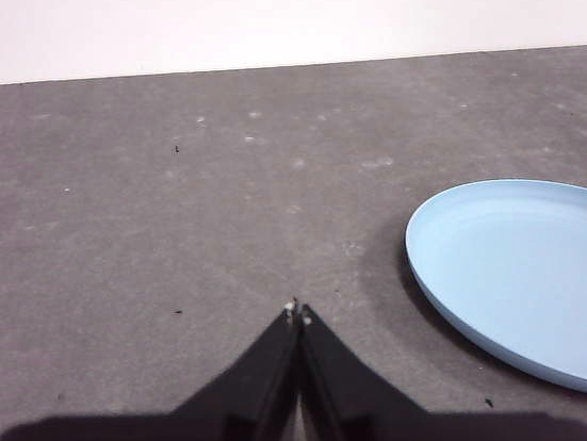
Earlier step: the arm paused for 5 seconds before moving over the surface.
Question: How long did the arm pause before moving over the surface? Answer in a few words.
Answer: 5 seconds

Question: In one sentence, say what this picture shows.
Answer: A dark gripper points over a grey-brown surface with a light blue plate at the right.

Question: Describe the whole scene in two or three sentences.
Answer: A mottled grey-brown surface fills most of the view, with a pale strip beyond it at the top. A plain light blue plate sits on the right, partly cut off by the edge of the photo. The blurry dark fingers of a gripper reach up from the bottom, with their tips together.

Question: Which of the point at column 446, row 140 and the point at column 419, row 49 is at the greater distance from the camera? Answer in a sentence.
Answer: Of the two, the point at column 446, row 140 and the point at column 419, row 49, the farther is the point at column 419, row 49.

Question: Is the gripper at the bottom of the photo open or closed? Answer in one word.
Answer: Closed

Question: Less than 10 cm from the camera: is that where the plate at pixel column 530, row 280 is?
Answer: no

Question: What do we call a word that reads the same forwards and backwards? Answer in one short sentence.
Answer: It is called a palindrome.

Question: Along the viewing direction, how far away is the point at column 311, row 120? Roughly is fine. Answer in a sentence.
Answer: The distance from the camera to the point at column 311, row 120 is 58 cm.

